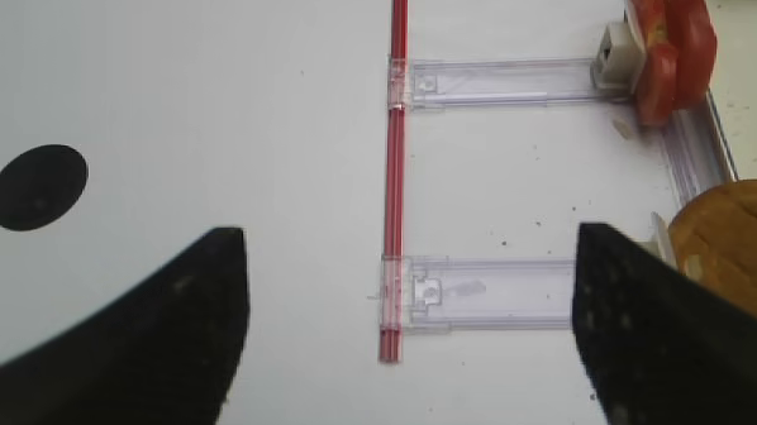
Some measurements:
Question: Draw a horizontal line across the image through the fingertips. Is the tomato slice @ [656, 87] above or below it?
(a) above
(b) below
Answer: a

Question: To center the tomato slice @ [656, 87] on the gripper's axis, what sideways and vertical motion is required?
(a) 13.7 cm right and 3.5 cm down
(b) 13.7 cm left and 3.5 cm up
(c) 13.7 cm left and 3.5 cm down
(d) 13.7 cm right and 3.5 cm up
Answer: a

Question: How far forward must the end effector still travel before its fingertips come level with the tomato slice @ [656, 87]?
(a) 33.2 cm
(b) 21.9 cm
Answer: b

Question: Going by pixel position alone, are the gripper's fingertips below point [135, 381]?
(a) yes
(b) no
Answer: b

